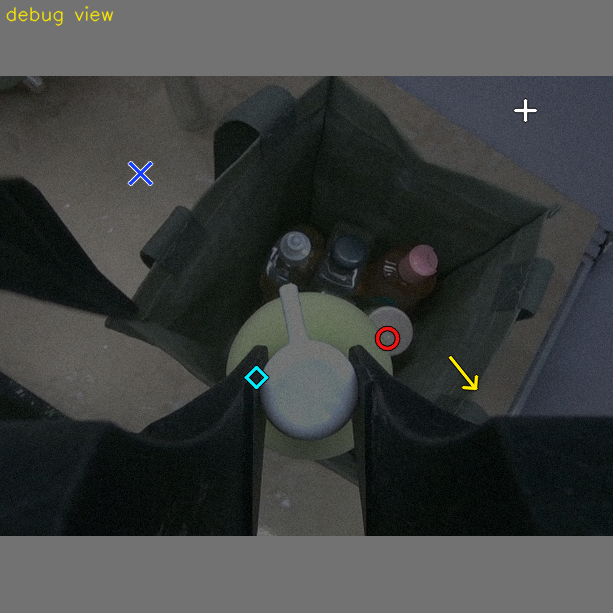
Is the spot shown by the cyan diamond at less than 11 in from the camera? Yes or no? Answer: Yes.
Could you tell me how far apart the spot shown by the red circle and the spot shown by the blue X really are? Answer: 17.5 in.
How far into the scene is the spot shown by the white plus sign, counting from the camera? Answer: 21.7 in.
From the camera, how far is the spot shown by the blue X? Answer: 21.7 in.
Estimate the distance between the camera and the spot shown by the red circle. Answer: 14.1 in.
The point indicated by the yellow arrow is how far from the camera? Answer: 9.5 in.
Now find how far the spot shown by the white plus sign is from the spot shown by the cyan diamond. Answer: 25.0 in.
